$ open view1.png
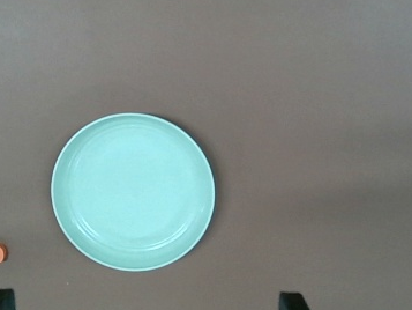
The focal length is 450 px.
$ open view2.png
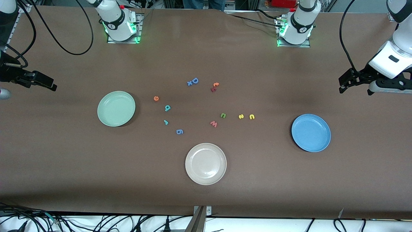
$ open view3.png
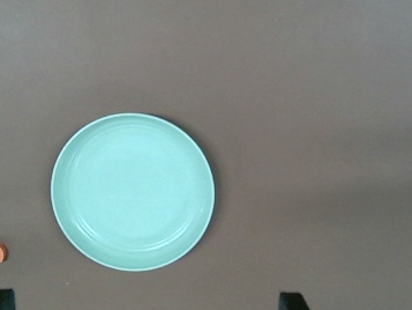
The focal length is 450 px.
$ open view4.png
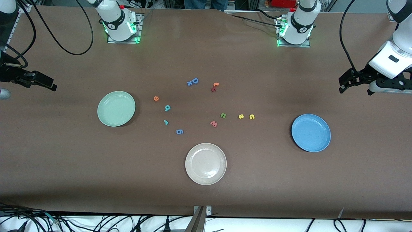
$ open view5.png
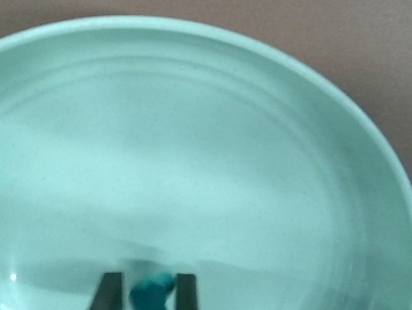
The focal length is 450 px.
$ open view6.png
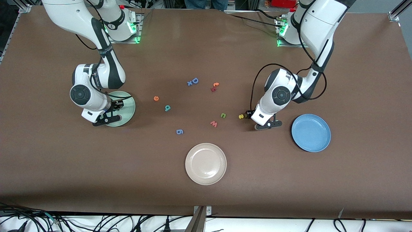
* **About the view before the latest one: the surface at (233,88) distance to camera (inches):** 5.7
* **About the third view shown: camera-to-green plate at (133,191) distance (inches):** 22.0
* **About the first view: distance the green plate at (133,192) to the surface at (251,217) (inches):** 5.9
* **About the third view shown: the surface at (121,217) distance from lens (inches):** 22.3
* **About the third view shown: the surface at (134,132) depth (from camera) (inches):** 21.3
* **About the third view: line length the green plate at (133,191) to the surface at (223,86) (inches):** 6.7
